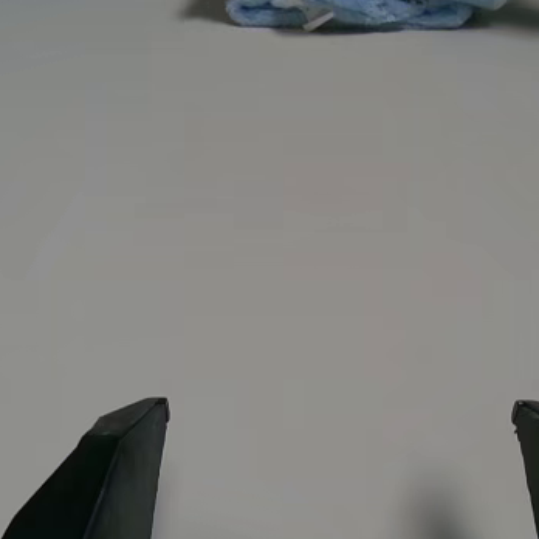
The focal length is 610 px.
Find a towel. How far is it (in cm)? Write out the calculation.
Pixel: (302, 13)
Edges: (226, 6), (501, 6)
Size in pixels = 501 - 226 = 275 px
Physical size ~ 19.3 cm
Depth = focal length * physical size / size in pixels = 610 * 19.3 / 275 = 42.8 cm
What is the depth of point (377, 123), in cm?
32.6
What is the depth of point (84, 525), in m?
0.078
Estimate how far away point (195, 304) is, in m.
0.215
